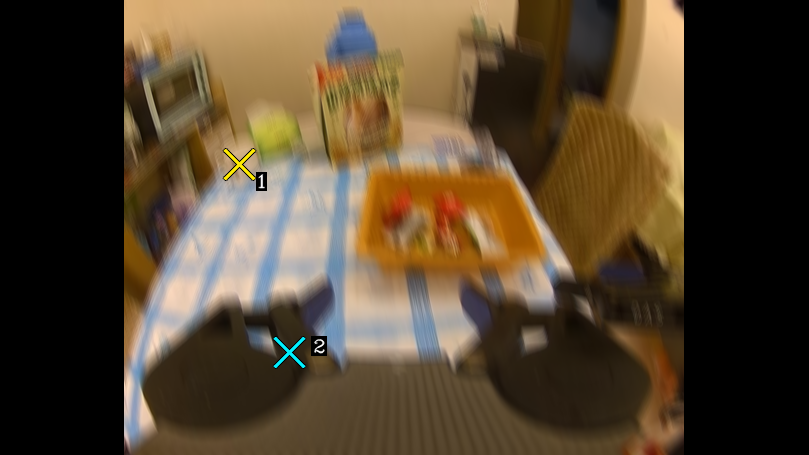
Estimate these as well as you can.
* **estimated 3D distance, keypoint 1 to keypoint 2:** 595 mm.
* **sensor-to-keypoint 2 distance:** 65 mm.
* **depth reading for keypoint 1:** 523 mm.
